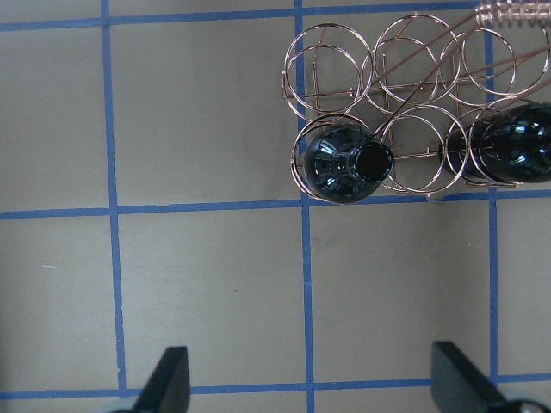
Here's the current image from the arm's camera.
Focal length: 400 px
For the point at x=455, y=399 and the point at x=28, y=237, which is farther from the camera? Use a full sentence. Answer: Of the point at x=455, y=399 and the point at x=28, y=237, the one with the larger depth is the point at x=28, y=237.
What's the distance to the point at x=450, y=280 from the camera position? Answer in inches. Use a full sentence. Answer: The point at x=450, y=280 lies at roughly 20.0 inches from the camera.
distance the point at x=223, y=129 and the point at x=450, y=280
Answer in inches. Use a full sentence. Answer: The point at x=223, y=129 and the point at x=450, y=280 sit about 13.7 inches from each other.
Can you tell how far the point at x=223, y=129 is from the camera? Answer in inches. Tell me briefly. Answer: The point at x=223, y=129 is at a depth of 19.8 inches.
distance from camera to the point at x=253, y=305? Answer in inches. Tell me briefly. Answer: The depth of the point at x=253, y=305 is 20.2 inches.
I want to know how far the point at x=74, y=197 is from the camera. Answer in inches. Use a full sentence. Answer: The z-distance from the camera to the point at x=74, y=197 is 20.0 inches.
